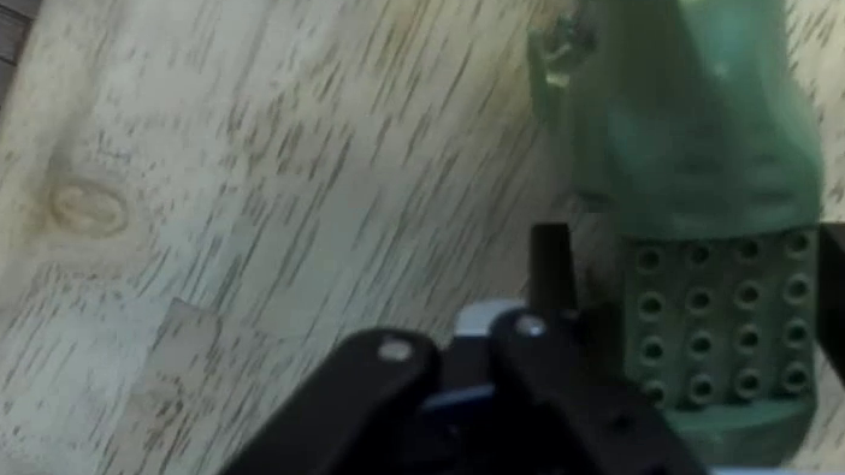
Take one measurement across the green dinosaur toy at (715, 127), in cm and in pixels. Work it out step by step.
Real span ≈ 3.9 cm
Opposite edges: (565, 154), (812, 111)
Span in the image = √((812 - 565)² + (154 - 111)²) = 251 px
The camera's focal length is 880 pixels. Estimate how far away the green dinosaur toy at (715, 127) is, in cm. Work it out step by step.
Distance = focal length × real span / span in the image = 880 × 3.9 / 251 = 13.7 cm
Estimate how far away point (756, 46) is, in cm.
12.8
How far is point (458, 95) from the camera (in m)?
0.177
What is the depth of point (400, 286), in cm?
18.7
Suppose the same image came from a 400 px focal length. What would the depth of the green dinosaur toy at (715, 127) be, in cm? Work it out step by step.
Distance = focal length × real span / span in the image = 400 × 3.9 / 251 = 6.2 cm
